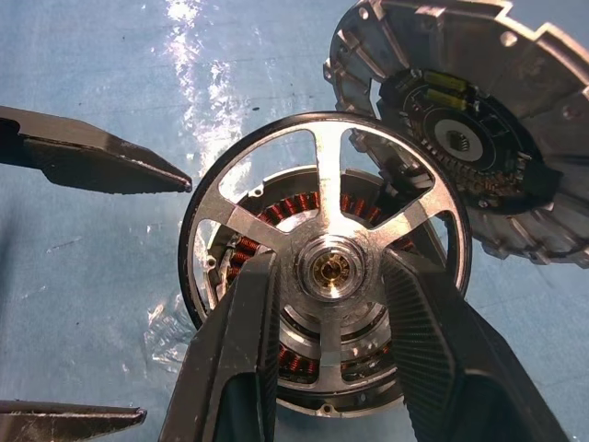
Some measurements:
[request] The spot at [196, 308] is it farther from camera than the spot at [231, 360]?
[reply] yes
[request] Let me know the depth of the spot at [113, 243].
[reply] 164 mm
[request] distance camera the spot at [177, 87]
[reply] 213 mm
